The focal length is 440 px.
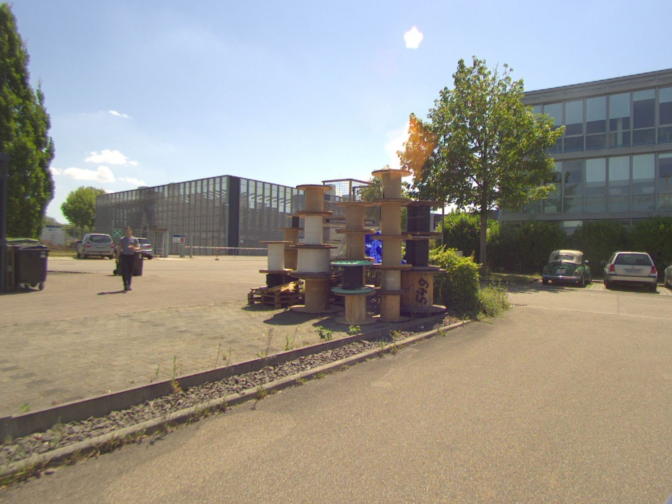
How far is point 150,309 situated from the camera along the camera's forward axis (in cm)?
922

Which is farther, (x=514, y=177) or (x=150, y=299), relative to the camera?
(x=514, y=177)

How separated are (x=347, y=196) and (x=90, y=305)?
597 cm

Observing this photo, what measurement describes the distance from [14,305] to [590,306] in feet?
44.2

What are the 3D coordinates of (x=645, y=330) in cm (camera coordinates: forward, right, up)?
(810, 581, -142)

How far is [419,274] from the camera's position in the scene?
9115mm

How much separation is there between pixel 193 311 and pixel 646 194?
85.5 feet

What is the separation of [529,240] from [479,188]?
5.40 metres

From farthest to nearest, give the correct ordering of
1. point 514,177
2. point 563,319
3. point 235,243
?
1. point 235,243
2. point 514,177
3. point 563,319

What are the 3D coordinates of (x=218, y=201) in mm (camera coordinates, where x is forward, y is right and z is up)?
(52133, -13640, 5666)

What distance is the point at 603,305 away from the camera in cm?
1183

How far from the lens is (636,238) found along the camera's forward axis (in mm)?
21509

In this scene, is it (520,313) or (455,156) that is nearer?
(520,313)

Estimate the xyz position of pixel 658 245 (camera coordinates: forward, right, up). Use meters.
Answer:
(20.98, 15.71, 0.31)

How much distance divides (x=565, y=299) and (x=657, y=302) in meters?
2.67

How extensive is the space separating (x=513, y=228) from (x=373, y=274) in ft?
60.8

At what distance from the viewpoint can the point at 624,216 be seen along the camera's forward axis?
25067mm

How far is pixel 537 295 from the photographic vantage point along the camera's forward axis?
13.7 meters

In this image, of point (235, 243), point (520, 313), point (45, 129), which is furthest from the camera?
point (235, 243)

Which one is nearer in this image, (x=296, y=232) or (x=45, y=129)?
(x=296, y=232)

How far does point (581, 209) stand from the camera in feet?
86.0

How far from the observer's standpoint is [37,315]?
27.4ft

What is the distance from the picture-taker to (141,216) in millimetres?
63260
